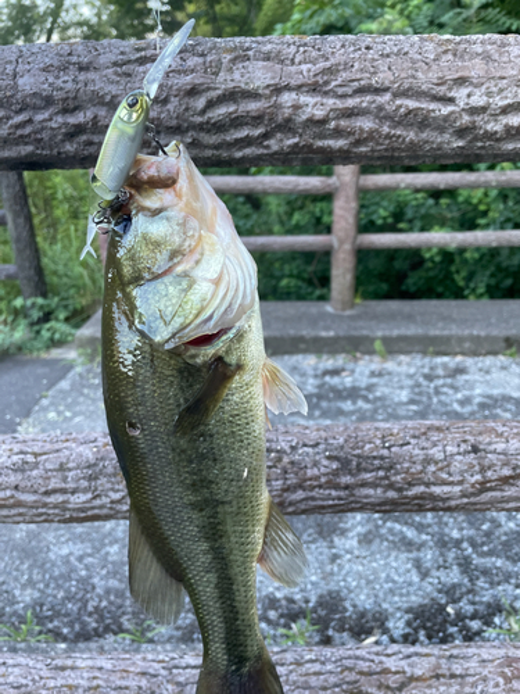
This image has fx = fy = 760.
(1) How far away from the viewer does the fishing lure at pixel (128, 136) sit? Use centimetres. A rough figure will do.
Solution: 39 centimetres
